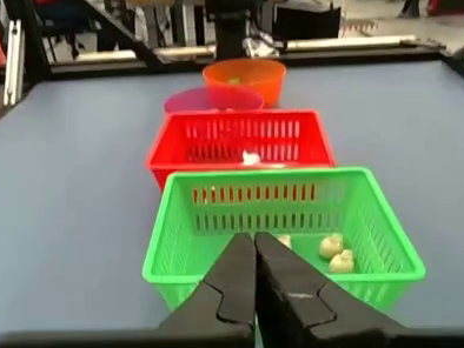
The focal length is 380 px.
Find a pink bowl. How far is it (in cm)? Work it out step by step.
Location: (234, 98)
Edges: (165, 101), (260, 97)
Size in pixels = √((260 − 165)² + (101 − 97)²) = 95 px
Physical size ≈ 11.6 cm
Depth = focal length × physical size / size in pixels = 380 × 11.6 / 95 = 46.4 cm
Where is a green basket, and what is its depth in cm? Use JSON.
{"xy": [307, 203], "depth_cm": 29.5}
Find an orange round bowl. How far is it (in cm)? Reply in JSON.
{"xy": [245, 67], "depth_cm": 58.0}
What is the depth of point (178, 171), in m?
0.296
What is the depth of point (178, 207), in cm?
28.3
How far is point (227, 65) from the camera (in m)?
0.574
